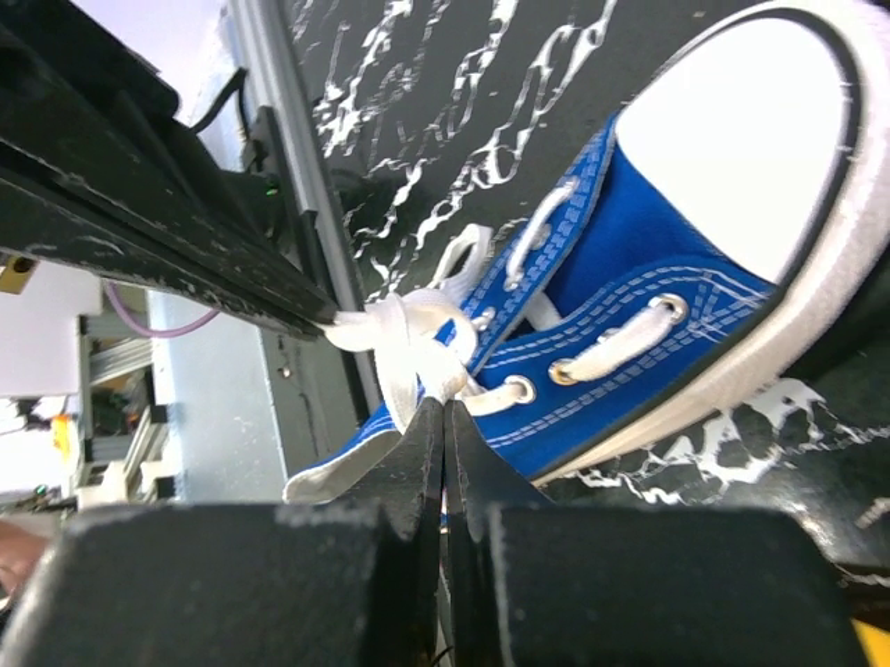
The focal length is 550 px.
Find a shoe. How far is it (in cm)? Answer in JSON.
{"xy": [709, 235], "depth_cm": 13.7}
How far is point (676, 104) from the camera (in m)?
0.143
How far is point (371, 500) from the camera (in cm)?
7.9
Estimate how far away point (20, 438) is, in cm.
212.5
